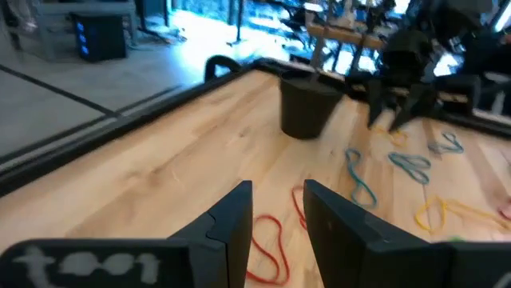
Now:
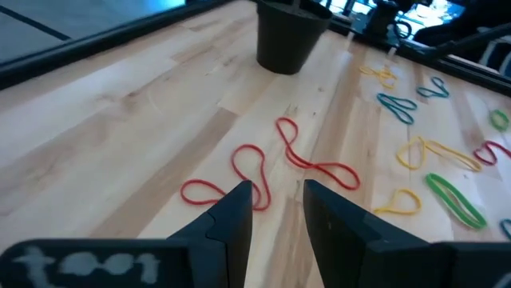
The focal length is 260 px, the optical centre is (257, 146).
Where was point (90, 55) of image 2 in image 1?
[122, 135]
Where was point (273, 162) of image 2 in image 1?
[290, 232]
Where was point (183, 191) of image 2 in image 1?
hidden
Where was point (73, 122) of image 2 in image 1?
[105, 201]
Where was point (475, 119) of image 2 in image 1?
[495, 174]
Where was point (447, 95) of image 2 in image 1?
[461, 150]
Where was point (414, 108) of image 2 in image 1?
[428, 166]
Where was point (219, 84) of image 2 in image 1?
[235, 155]
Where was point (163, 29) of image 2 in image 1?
[185, 105]
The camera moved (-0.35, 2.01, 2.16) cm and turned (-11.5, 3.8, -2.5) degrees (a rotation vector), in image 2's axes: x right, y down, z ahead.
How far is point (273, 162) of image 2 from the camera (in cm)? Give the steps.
In image 1: (290, 232)
Lens distortion: small
Without the rotation = (290, 232) rotated by (11.5, -3.8, 2.5) degrees = (269, 178)
Shift in y = 178 − 162 = 16 px
Pixels from centre = 178 − 146 = 32 px
Depth = (focal length × move down − pixels from centre × move ahead) / shift = (260 × 2.01 − 32 × 2.16) / 16 = (522.6 − 69.12) / 16 = 453.48 / 16 = 28.3 cm
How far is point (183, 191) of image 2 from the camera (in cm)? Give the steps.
In image 1: hidden, so can't triangulate
Depth by eye ≈ 23.5 cm
